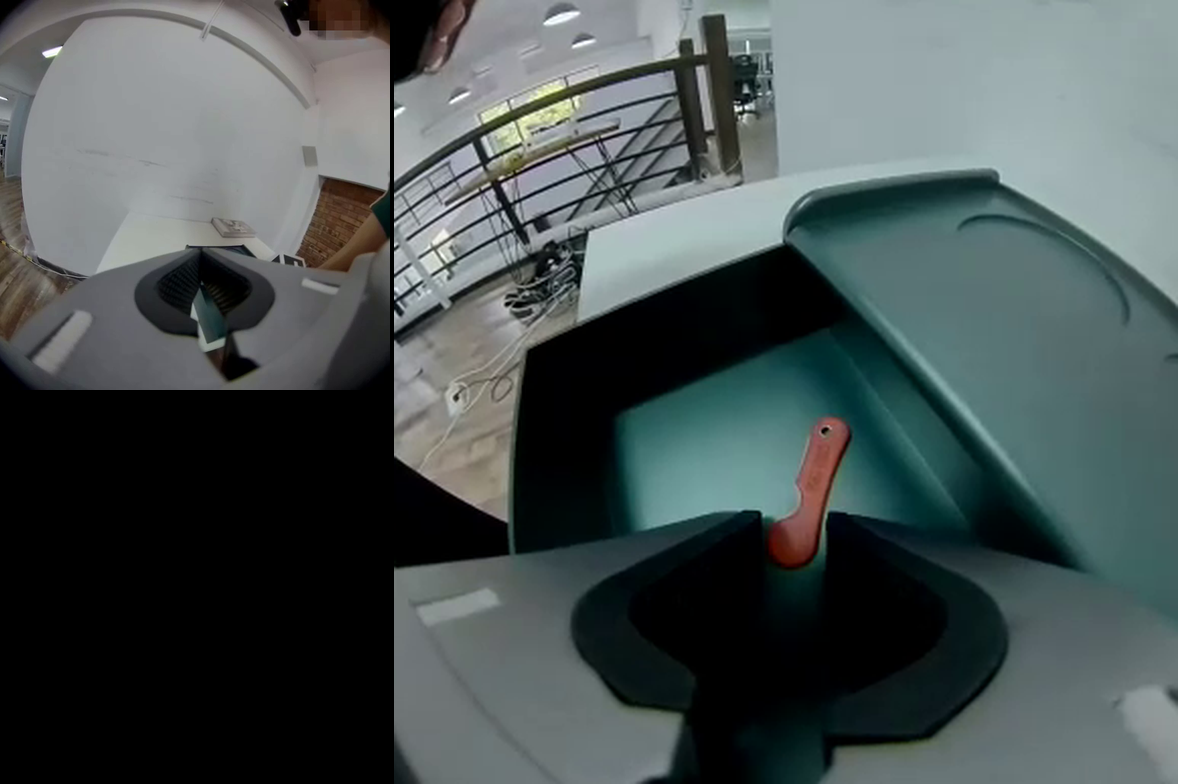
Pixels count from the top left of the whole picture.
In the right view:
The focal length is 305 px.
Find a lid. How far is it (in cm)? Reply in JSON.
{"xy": [1063, 404], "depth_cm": 6.7}
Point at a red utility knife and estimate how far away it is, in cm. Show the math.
Position in the image: (808, 490)
Edge pixels: (784, 568), (827, 418)
Size in the image = √((827 - 784)² + (568 - 418)²) = 156 px
Physical size ≈ 6.2 cm
Distance from the camera = focal length · physical size / size in the image = 305 · 6.2 / 156 = 12.1 cm
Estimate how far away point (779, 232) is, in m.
0.249
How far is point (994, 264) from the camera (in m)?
0.103
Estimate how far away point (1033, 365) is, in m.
0.075
